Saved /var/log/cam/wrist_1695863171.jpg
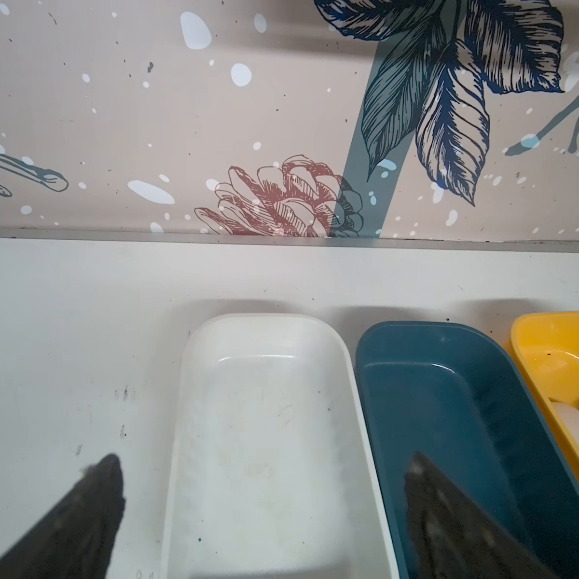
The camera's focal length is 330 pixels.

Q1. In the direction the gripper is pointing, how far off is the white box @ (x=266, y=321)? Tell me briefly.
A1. It's 0.231 m.

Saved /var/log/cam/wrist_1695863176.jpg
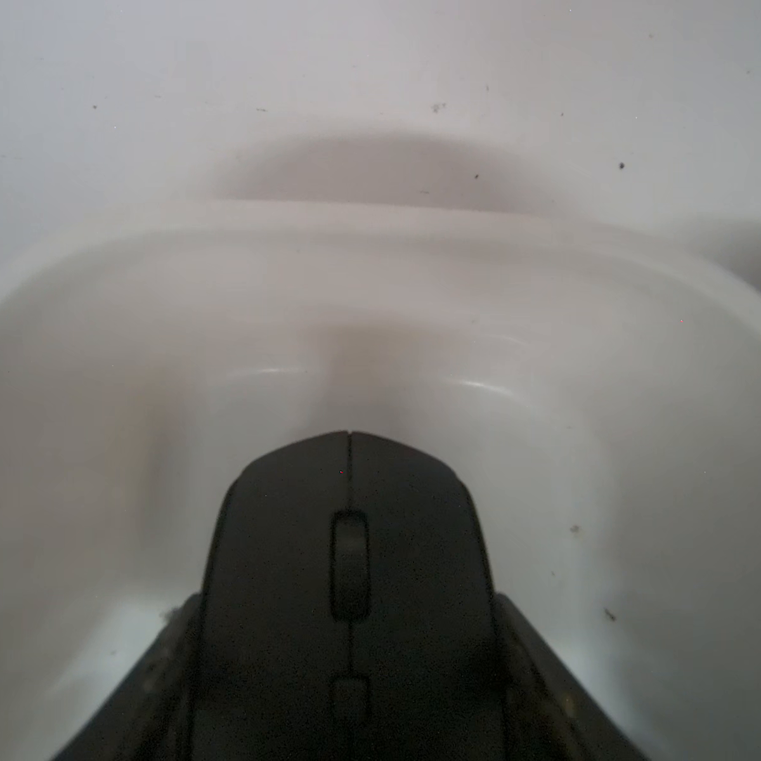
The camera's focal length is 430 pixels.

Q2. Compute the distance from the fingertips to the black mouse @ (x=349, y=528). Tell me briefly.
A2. It's 0.028 m.

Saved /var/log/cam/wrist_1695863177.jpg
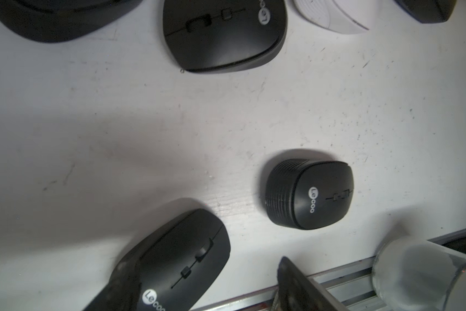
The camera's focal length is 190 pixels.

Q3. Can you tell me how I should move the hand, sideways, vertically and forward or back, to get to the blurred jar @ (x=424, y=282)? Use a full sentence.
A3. The move is 0.230 m right, 0.108 m down and 0.058 m forward.

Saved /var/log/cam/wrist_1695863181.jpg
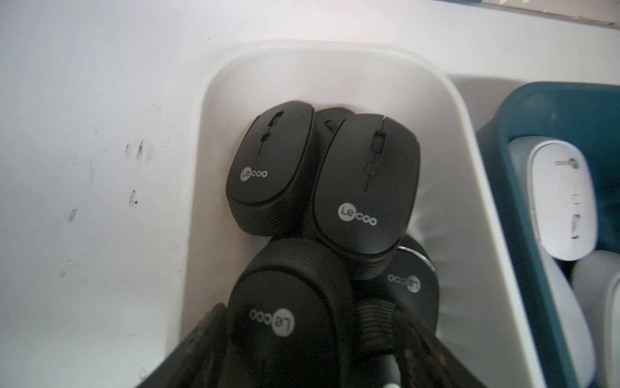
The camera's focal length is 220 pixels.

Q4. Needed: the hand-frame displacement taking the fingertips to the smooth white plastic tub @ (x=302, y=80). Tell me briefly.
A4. 0.004 m left, 0.083 m up and 0.113 m forward.

